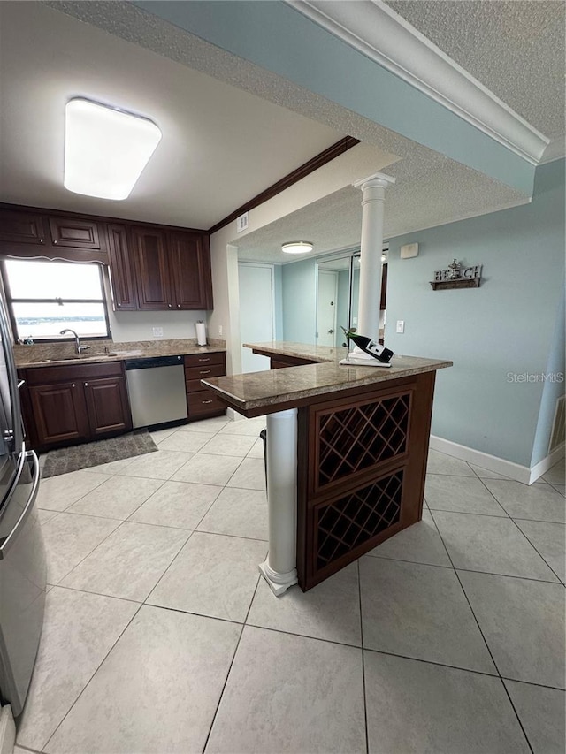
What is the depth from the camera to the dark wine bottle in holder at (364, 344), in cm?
169.5
